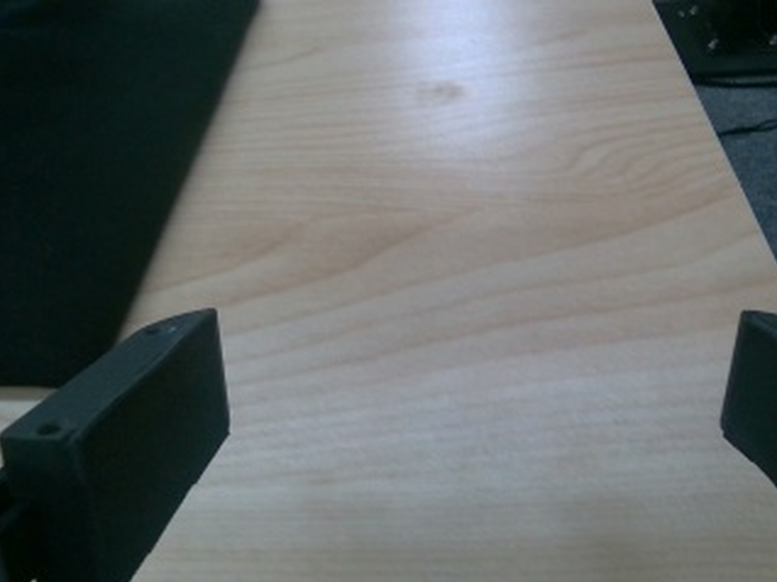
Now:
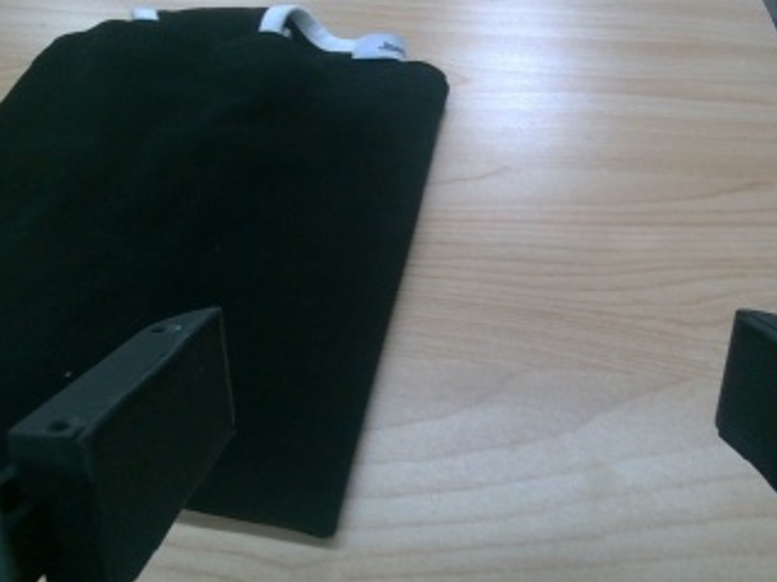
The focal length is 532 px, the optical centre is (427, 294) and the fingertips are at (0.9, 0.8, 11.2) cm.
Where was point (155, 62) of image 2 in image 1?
out of view
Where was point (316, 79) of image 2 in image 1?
out of view
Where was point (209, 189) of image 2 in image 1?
out of view
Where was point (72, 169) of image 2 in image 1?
out of view
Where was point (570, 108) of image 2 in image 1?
out of view
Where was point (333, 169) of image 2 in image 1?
[129, 65]
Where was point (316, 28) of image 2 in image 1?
out of view
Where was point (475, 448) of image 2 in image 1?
[260, 295]
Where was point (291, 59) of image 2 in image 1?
out of view
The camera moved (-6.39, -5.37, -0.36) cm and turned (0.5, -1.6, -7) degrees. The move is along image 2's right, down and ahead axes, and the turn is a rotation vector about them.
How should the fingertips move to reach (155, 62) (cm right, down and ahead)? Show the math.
In image 1: out of view, so can't triangulate
Estimated depth ≈ 24.6 cm
Right of the camera ≈ -12.7 cm
Down from the camera ≈ -10.9 cm
From the fingertips = (right, down, depth) - fingertips = (-12.7, -10.9, 24.6) - (0.9, 0.8, 11.2) = (-13.6, -11.7, 13.4) cm
Between the fingers? no
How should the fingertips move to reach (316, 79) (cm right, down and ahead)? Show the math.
In image 1: out of view, so can't triangulate
Estimated depth ≈ 24.7 cm
Right of the camera = (x - centre x) · depth / focal length = (316 - 427) · 24.7 / 532 = -5.2 cm
Down from the camera = (y - centre y) · depth / focal length = (79 - 294) · 24.7 / 532 = -10.0 cm
From the fingertips = (right, down, depth) - fingertips = (-5.2, -10.0, 24.7) - (0.9, 0.8, 11.2) = (-6.1, -10.8, 13.5) cm
Between the fingers? no
